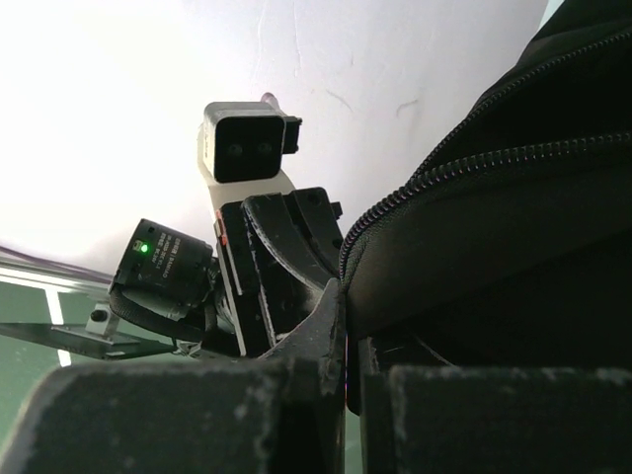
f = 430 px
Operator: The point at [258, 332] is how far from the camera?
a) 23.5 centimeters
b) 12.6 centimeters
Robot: a) 23.5 centimeters
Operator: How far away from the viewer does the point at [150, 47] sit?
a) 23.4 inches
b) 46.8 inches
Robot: a) 23.4 inches
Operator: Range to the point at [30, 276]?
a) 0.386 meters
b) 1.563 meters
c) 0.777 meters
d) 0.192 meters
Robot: c) 0.777 meters
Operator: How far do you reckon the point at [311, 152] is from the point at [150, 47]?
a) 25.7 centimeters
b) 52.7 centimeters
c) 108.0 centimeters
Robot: a) 25.7 centimeters
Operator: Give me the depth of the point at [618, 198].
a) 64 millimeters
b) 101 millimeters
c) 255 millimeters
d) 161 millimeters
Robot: b) 101 millimeters
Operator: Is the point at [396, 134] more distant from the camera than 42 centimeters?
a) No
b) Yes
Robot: b) Yes
